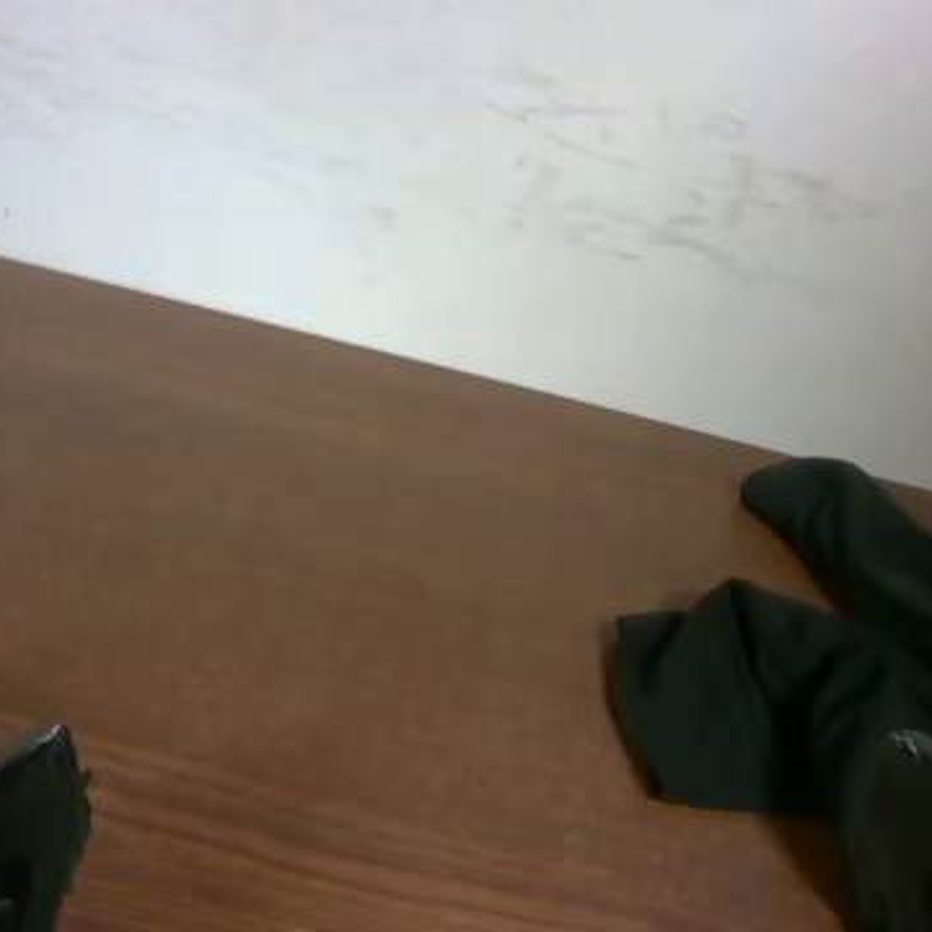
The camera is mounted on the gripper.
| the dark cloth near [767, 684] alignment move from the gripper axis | right by 12.5 centimeters and down by 16.5 centimeters |
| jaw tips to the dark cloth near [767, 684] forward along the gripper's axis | 21.8 centimeters |
